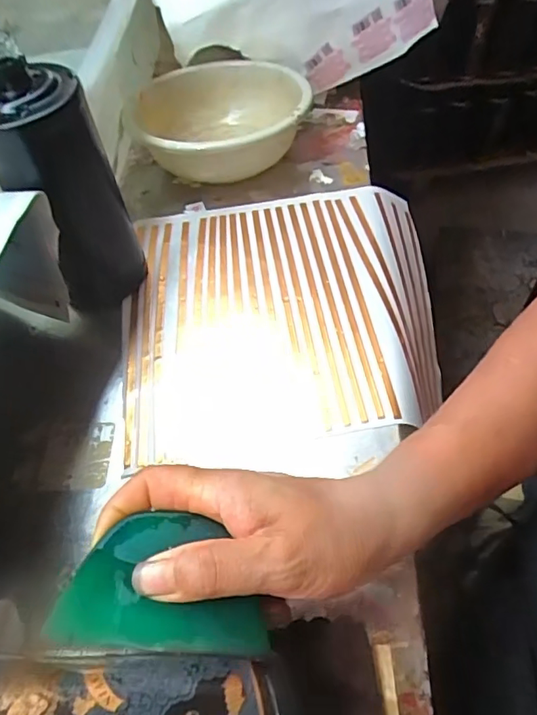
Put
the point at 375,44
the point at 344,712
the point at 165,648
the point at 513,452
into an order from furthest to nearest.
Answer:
the point at 375,44, the point at 513,452, the point at 344,712, the point at 165,648

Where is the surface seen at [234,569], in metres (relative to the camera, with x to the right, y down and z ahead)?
(-0.014, 0.085, 0.210)

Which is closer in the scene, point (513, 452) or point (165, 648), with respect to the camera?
point (165, 648)

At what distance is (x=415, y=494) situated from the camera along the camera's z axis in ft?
0.802

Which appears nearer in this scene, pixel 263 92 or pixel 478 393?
pixel 478 393

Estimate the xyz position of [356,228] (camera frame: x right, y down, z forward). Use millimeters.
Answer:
(84, -122, 498)

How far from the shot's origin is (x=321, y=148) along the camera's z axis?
0.588 m

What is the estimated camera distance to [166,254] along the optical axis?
1.571ft

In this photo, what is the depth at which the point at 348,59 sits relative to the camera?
0.593 m

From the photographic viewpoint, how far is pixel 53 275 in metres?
0.395

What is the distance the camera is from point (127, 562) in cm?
22.5

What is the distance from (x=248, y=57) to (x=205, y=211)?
20.8 centimetres

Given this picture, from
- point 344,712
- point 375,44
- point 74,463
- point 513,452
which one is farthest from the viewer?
point 375,44

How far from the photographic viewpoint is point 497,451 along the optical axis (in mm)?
260

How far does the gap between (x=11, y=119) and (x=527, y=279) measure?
101.3 centimetres

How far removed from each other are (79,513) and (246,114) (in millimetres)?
489

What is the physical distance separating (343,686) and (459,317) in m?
0.937

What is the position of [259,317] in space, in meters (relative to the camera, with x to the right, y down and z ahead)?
(-0.007, -0.033, 0.441)

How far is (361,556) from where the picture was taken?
22.6 centimetres

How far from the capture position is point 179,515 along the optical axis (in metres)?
0.241

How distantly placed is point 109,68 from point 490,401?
17.97 inches

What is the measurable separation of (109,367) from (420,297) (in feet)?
0.989

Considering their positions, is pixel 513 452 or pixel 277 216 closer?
pixel 513 452
